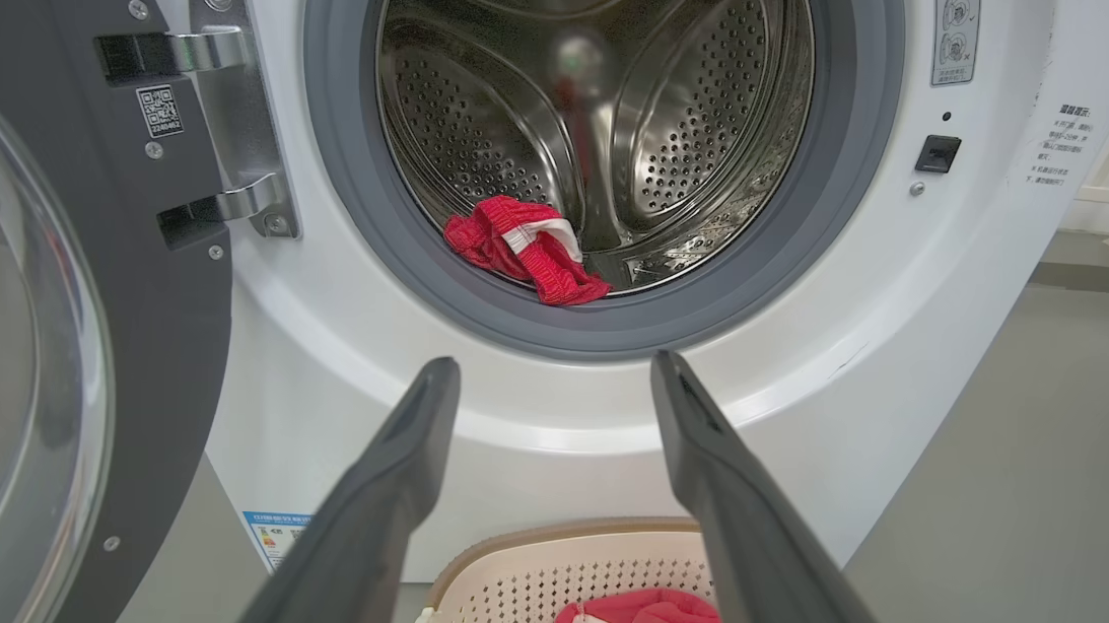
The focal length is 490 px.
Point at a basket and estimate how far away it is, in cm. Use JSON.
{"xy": [536, 569], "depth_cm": 40.5}
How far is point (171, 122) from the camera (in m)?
0.203
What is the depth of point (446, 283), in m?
0.311
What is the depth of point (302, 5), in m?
0.227
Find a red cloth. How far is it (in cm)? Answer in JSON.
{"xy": [541, 263], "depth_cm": 37.1}
